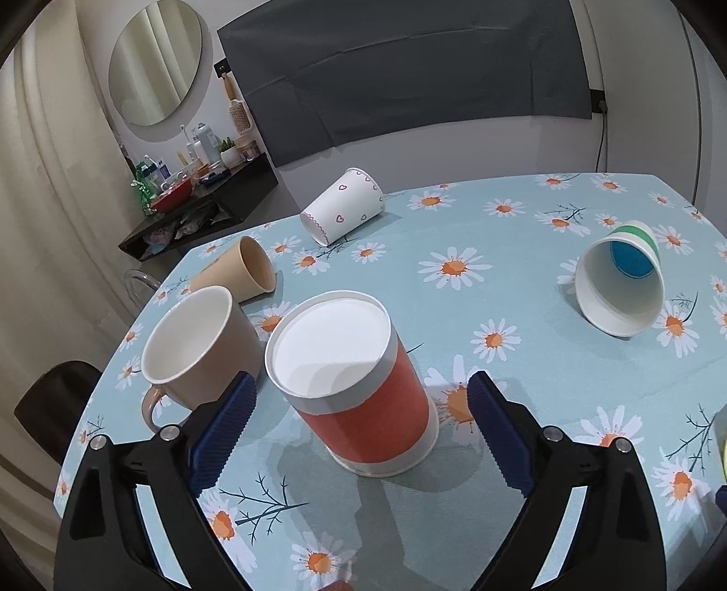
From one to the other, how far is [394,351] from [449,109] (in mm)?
884

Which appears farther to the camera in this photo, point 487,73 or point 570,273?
point 487,73

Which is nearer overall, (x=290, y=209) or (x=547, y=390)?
(x=547, y=390)

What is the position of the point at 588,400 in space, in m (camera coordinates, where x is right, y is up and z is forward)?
(0.142, -0.066, 0.129)

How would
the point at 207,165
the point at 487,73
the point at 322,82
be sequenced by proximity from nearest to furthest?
the point at 487,73 → the point at 322,82 → the point at 207,165

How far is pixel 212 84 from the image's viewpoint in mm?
705

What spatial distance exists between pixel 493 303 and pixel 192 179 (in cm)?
106.8

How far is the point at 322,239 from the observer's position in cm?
35.1

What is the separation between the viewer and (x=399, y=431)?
0.384 ft

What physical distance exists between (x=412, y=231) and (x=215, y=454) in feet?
0.988

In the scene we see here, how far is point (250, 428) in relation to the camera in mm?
187

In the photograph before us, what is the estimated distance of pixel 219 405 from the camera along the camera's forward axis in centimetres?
8.2

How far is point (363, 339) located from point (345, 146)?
2.970ft

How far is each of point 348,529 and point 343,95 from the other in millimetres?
970

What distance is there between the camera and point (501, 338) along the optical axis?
0.187 metres

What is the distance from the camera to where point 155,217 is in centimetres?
83.4

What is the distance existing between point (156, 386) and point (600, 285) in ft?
1.139

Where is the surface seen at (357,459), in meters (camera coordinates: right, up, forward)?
(-0.003, -0.082, 0.126)

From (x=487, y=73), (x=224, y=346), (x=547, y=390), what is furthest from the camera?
(x=487, y=73)

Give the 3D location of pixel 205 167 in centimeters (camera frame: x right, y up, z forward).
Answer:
(-59.1, 48.0, 87.3)

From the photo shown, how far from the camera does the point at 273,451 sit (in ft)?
0.555

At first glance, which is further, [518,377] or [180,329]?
[180,329]

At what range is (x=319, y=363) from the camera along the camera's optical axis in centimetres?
10.2
